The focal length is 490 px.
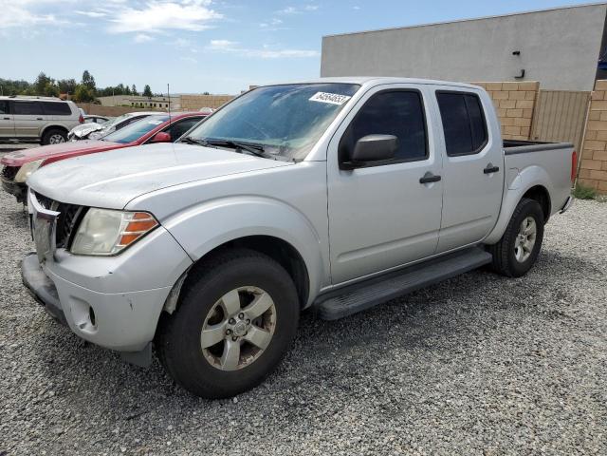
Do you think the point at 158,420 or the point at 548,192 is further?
the point at 548,192

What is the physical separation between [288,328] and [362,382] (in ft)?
1.89

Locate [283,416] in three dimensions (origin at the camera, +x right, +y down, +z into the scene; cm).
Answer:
(-11, 102, 263)

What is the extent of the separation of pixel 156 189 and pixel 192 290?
53cm

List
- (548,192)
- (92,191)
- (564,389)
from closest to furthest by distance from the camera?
(92,191) < (564,389) < (548,192)

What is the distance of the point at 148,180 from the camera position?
2.50 m

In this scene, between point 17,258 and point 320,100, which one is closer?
point 320,100

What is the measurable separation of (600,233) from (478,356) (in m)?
5.11

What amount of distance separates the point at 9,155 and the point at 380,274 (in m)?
5.99

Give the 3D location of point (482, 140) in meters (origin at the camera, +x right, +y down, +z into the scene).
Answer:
(1.55, -0.76, 4.21)

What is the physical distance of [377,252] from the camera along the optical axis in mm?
3365

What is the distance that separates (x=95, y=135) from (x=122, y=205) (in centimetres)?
772

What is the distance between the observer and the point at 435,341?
11.6ft

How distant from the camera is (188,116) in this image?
763 cm

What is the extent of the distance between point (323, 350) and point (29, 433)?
5.85 ft

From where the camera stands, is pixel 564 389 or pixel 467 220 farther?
pixel 467 220

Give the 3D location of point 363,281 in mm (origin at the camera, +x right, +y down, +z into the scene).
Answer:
(428, 381, 3449)

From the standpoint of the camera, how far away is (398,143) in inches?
136

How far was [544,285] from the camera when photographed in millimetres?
4801

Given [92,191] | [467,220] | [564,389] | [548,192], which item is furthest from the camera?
[548,192]

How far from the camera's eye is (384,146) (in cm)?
292

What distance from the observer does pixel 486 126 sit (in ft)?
14.1

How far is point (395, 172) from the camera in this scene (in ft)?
11.0
